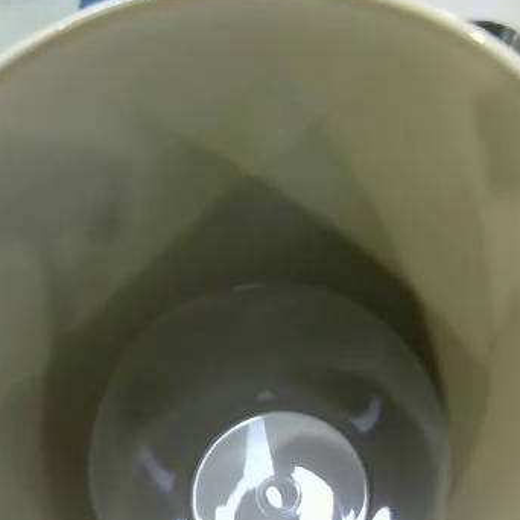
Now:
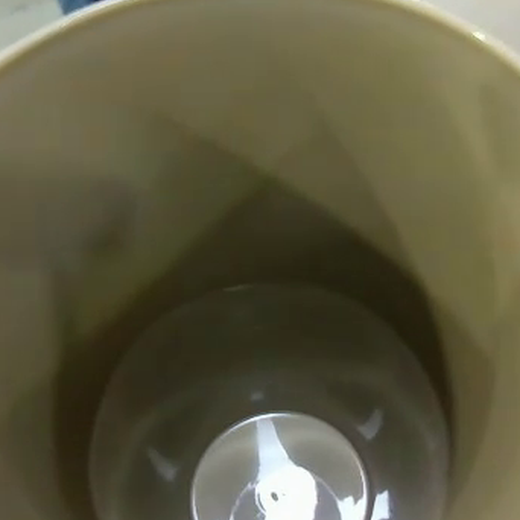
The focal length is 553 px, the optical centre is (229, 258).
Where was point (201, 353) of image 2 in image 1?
[412, 436]
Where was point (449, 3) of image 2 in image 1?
out of view
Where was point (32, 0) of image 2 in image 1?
out of view
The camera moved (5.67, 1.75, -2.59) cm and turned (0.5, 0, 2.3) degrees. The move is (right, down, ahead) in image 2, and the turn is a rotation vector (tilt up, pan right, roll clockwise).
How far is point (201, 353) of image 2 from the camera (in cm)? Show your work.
Match in image 1: (412, 436)
Lens distortion: too large to triangulate
Depth ≈ 15.7 cm
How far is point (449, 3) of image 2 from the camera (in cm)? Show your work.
Match in image 1: out of view, so can't triangulate
Depth ≈ 37.1 cm
